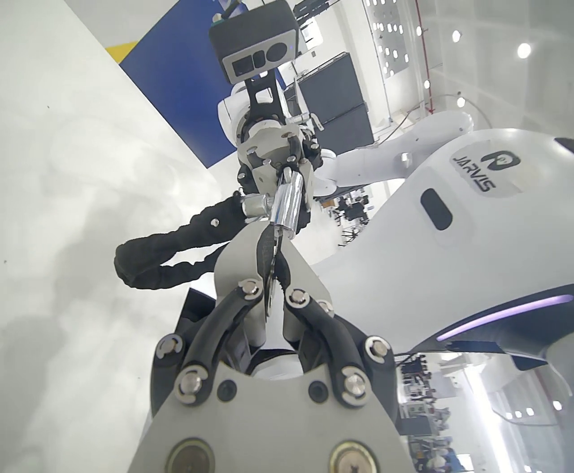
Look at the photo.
what depth is the chrome cylinder at (285, 204) at
Give it in millimeters. Digits only.
139
What's the spatial distance between the dark key at (271, 268) and the chrome cylinder at (285, 204), in millimeters? Digits only.
45
What's the distance to the dark key at (271, 268) from the camera position, in millimeters? Digits only.
118
What's the length of the vector from pixel (461, 252) to pixel (317, 83), in millimeters? Digits only.
3735
What is the true 3D distance from pixel (239, 138) to pixel (256, 26), in millimeters? Digits only.
127
Pixel (206, 188) and pixel (274, 157): distance, in millimeters? Digits only.
408
How far into the scene is pixel (317, 83), counting from the camera, in millimeters? Digits only.
3101
